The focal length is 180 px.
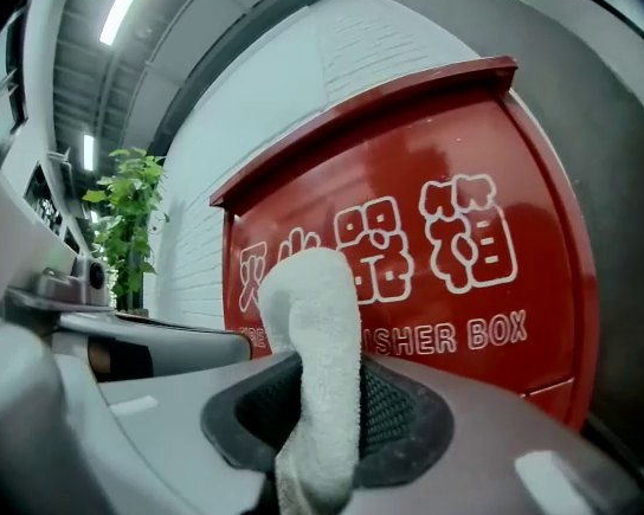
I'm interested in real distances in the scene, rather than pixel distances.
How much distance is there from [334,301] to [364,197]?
78mm

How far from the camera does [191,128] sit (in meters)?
1.57

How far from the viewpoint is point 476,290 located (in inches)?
3.03

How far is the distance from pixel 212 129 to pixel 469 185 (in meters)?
1.57

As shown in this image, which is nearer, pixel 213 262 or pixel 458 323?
pixel 458 323

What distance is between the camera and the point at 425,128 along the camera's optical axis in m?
0.10

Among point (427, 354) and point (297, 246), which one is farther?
point (297, 246)

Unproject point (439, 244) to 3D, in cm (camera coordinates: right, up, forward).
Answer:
(6.8, 0.8, 9.1)

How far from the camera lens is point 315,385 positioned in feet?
0.23

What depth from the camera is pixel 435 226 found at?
0.09 metres

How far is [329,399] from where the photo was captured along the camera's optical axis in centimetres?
6.8

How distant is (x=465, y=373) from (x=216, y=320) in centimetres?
79.1

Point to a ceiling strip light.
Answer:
(128,1)

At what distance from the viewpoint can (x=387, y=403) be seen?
5.7 centimetres

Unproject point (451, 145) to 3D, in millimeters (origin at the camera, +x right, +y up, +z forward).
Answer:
(86, 77, 91)

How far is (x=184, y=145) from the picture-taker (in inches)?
61.08

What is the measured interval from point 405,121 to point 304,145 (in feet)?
0.30

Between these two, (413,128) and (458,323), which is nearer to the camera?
(458,323)
